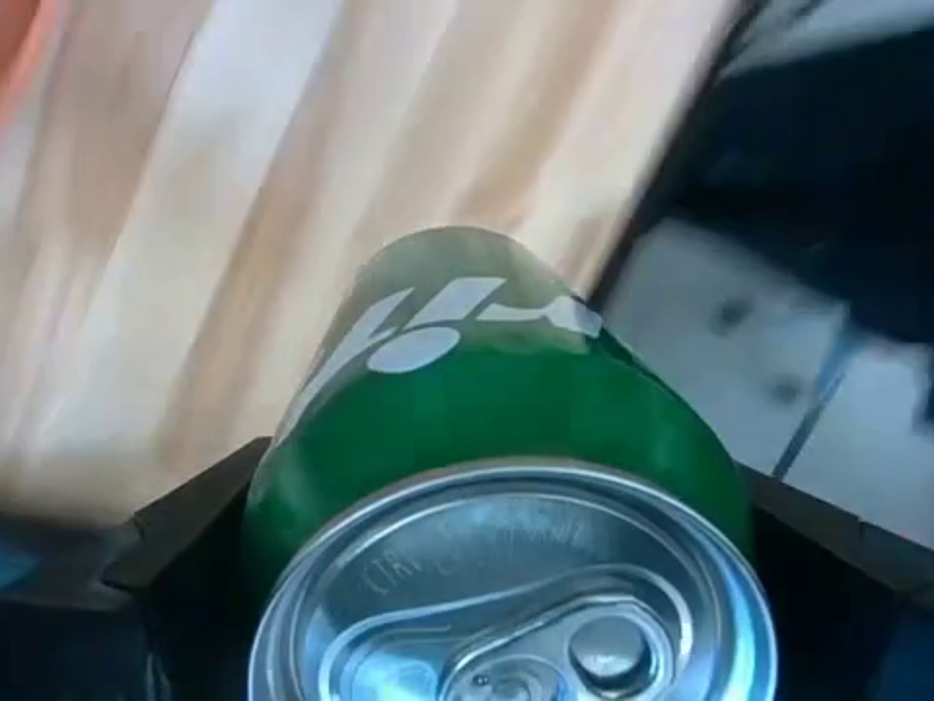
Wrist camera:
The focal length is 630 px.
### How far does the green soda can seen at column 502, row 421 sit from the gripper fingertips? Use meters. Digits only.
0.045

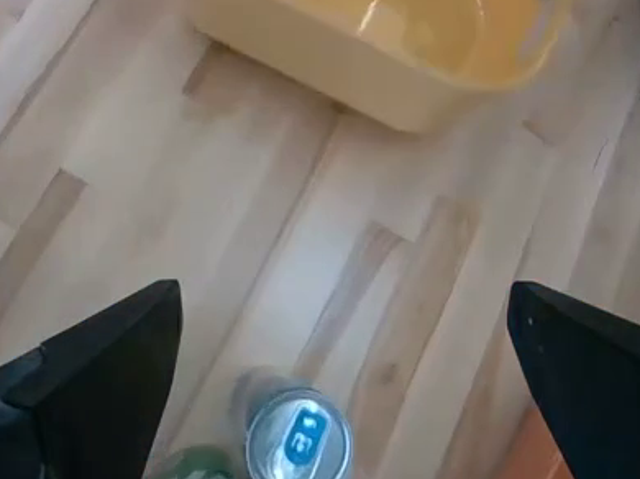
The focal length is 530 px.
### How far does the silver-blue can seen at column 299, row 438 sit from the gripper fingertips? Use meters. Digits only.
0.192

